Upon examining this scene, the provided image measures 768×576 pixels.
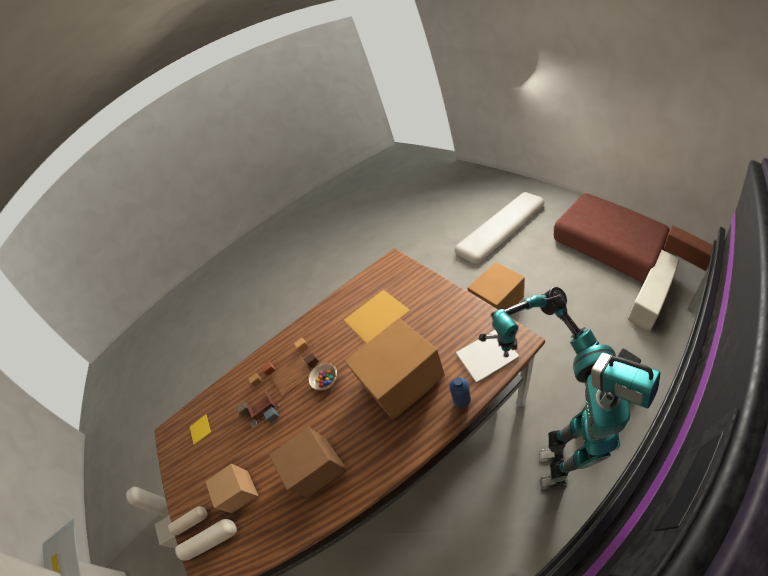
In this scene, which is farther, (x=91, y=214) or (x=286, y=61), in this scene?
(x=286, y=61)

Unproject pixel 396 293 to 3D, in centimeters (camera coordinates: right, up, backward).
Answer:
(8.5, -3.7, -212.3)

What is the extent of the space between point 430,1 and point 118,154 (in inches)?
222.08

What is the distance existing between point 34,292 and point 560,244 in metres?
8.84

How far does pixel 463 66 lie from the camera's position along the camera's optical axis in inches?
148.76

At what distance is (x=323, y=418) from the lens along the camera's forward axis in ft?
5.25

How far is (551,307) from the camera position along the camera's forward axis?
1.08 meters

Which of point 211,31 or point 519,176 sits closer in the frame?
point 211,31

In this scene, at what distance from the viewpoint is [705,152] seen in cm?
177.6

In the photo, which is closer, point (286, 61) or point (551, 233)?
point (551, 233)

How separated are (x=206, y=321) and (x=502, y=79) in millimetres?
5518

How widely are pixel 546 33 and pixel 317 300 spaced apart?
4.33 m

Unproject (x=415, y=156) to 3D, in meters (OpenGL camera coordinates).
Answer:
(0.644, 2.690, -5.986)

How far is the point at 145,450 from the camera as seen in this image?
270.4 centimetres

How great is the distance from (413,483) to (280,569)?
98.5 centimetres

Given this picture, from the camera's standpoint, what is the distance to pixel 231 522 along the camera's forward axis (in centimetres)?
119.0

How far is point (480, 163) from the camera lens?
4960mm

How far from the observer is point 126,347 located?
4.47 meters

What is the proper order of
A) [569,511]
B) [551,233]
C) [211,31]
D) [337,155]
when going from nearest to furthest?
[569,511], [211,31], [551,233], [337,155]

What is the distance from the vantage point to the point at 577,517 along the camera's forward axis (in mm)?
1378

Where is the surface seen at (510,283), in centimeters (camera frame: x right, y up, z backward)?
(112.3, 4.0, -262.1)

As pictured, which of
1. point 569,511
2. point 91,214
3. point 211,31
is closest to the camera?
point 569,511

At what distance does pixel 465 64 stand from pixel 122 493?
751.2 cm
